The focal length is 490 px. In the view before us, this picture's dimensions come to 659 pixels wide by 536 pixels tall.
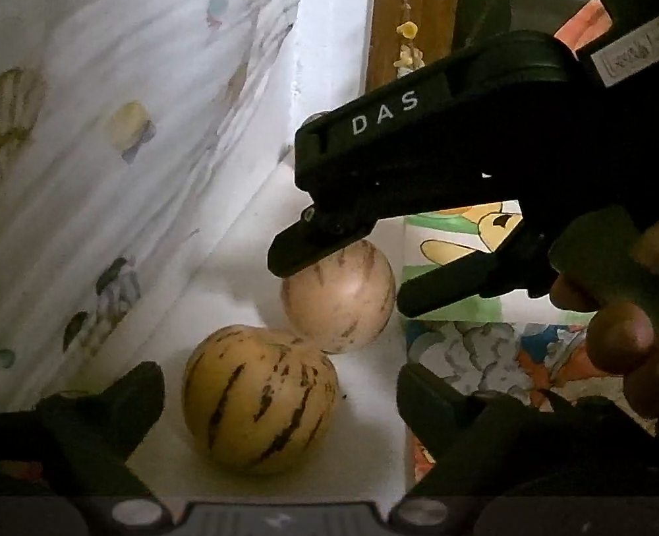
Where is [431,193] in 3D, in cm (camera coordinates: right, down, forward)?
(3.2, -2.3, 15.1)

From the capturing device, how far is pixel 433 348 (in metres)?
0.232

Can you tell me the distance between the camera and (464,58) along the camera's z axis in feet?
0.380

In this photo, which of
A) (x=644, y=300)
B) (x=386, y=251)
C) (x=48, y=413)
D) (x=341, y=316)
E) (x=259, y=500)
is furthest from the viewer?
(x=386, y=251)

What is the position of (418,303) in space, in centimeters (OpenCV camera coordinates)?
(4.2, 1.7, 22.4)

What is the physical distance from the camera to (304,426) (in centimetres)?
14.1

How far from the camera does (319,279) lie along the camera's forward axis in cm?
20.4

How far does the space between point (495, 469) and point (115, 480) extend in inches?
2.39

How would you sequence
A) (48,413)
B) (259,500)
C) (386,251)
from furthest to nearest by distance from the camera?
1. (386,251)
2. (259,500)
3. (48,413)

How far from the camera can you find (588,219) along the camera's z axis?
14.0 cm

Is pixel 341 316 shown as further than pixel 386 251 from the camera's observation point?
No

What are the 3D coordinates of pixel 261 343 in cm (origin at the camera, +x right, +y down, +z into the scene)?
(-2.0, 2.3, 14.6)

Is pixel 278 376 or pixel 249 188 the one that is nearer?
pixel 278 376

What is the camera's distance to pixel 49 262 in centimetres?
10.6

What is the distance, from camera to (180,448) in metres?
0.161

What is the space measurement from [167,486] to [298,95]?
1.224ft

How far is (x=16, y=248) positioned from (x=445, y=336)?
0.650 feet

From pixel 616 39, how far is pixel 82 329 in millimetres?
166

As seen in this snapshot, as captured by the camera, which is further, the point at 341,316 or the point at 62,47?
the point at 341,316

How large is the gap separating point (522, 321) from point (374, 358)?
90 millimetres

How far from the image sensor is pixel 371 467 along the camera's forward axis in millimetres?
169

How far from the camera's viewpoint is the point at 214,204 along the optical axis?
0.278m

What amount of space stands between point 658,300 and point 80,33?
0.550 ft
